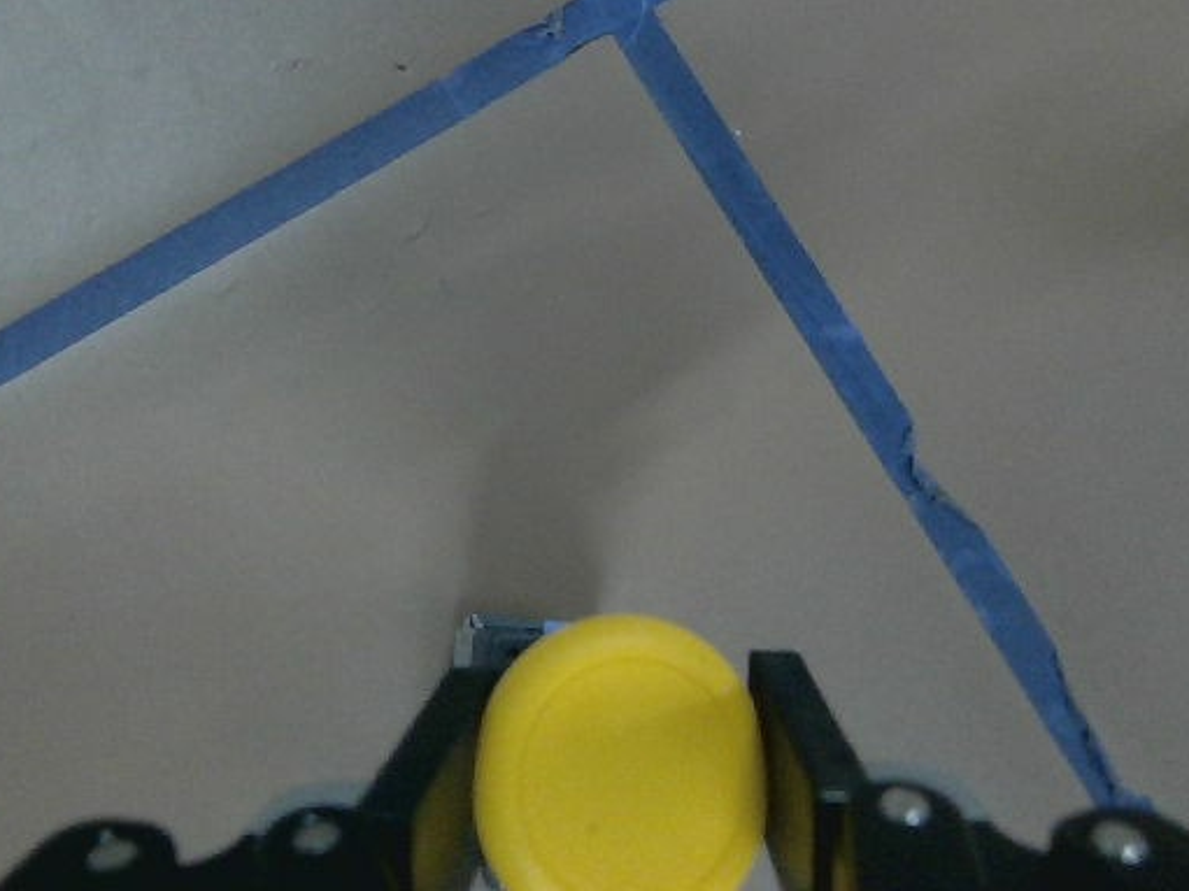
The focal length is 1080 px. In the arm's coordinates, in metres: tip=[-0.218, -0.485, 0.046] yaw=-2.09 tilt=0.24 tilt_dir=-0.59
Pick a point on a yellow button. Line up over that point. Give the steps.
Yellow button: at (617, 757)
Where the gripper would land: (614, 729)
Gap right in the picture ≈ -0.002 m
Gap up in the picture ≈ 0.001 m
Picture right, in the arm's axes = (cos(yaw), sin(yaw)) = (cos(-2.09), sin(-2.09)) = (-0.496, -0.868)
Picture up, in the arm's axes = (-sin(yaw), cos(yaw)) = (0.868, -0.496)
Move = gap right × picture right + gap up × picture up = -0.002 × (-0.496, -0.868) + 0.001 × (0.868, -0.496) = (0.002, 0.001) m
Target = tip + move = (-0.218, -0.485) + (0.002, 0.001) = (-0.216, -0.484) m
Length of the move = √(0.002² + 0.001²) = 0.002 m
Lined up before the move (within 0.02 m)? 0.002 < 0.02, so yes
